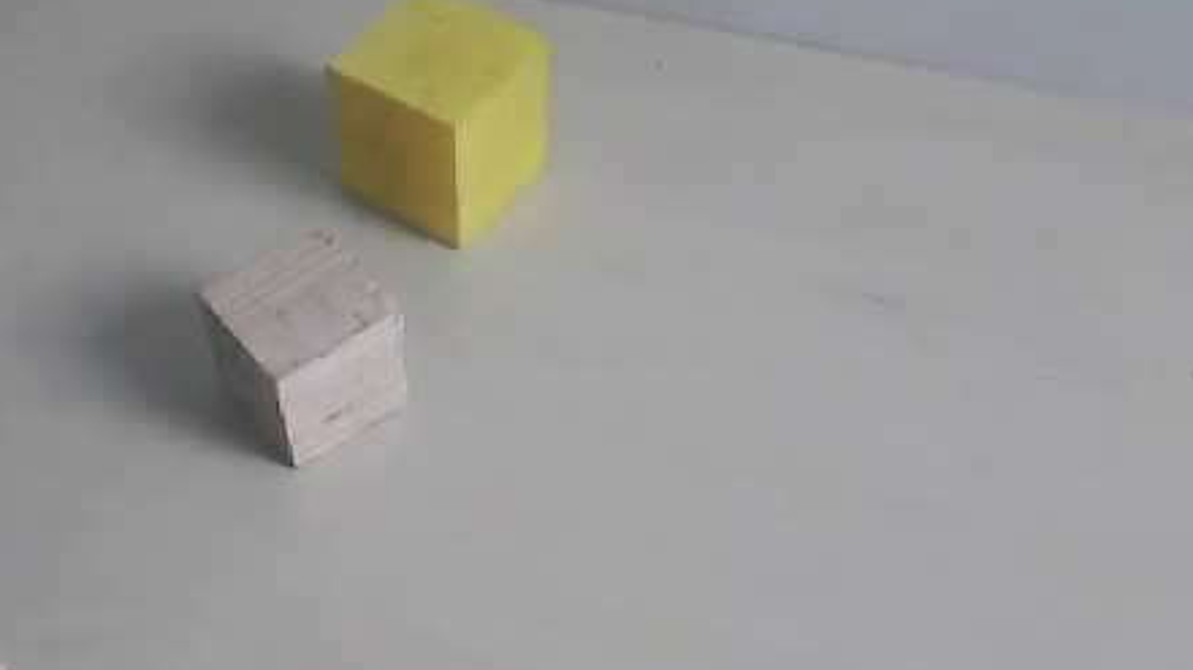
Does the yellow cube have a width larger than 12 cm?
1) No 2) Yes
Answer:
1
